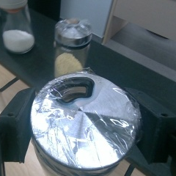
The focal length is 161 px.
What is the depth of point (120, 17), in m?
1.572
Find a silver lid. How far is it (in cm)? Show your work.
Location: (86, 119)
Edge pixels: (38, 94), (125, 155)
Apparent size = sqrt((125 - 38)^2 + (155 - 94)^2) = 106 px
Real size ≈ 5.3 cm
Depth = focal length * real size / apparent size = 161 * 5.3 / 106 = 8.0 cm
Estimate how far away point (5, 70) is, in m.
0.712
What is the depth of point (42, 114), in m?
0.081
